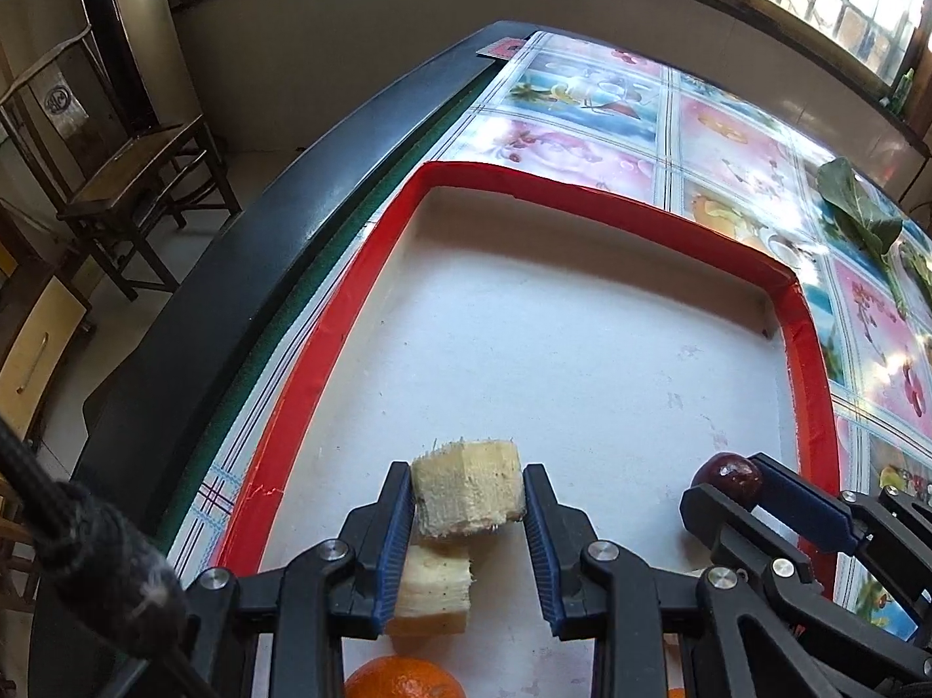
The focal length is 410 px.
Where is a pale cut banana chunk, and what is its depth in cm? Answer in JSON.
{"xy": [466, 484], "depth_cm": 10.1}
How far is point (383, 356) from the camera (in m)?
0.15
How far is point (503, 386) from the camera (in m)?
0.15
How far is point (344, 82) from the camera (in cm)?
108.9
